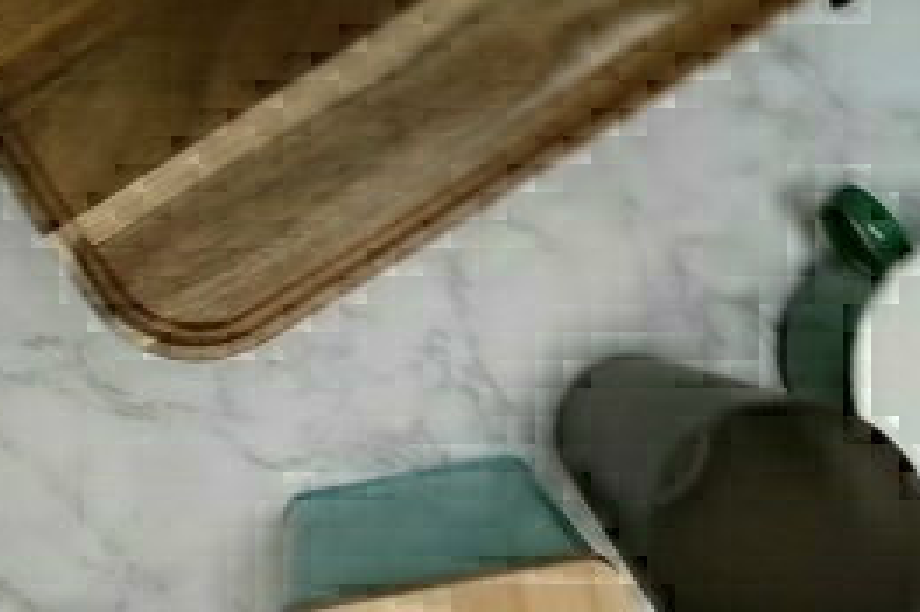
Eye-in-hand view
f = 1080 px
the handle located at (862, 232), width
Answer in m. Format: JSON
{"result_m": 0.03}

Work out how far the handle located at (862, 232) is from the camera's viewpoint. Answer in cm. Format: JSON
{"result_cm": 43}

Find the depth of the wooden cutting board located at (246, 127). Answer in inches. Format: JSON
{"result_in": 19}

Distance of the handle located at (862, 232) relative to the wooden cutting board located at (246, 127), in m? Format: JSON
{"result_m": 0.26}

